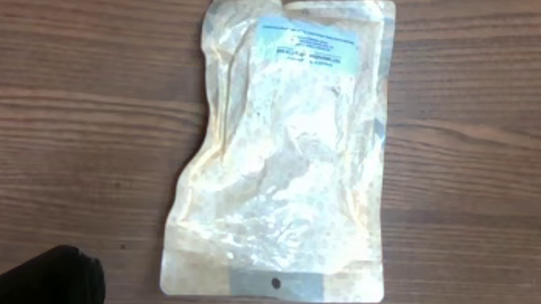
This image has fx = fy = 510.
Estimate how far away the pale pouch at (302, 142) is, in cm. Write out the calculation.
Real size ≈ 13.0 cm
Opposite edges: (206, 137), (383, 147)
Size in the image = √((383 − 206)² + (147 − 137)²) = 177 px
Distance from the camera = focal length × real size ÷ size in the image = 510 × 13.0 ÷ 177 = 37.5 cm
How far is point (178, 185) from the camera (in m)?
0.333
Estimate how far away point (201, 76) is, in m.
0.376
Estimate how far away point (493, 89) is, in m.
0.431
